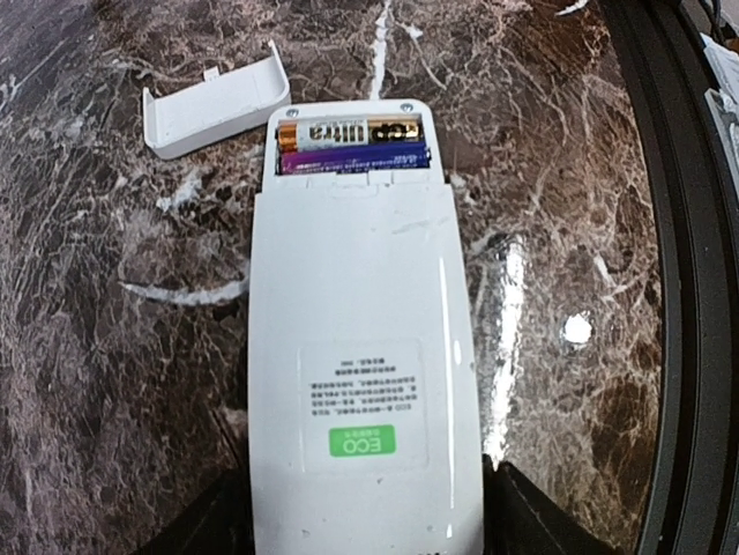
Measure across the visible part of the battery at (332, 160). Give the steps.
True span ~ 4.3 cm
Opposite edges: (279, 164), (428, 153)
Apparent span = sqrt((428 - 279)**2 + (164 - 153)**2) = 149 px
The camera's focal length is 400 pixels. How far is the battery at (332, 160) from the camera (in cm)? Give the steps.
Distance from the camera = focal length * true span / apparent span = 400 * 4.3 / 149 = 11.5 cm
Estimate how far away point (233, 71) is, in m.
0.142
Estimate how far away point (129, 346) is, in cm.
10.9
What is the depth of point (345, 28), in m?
0.149
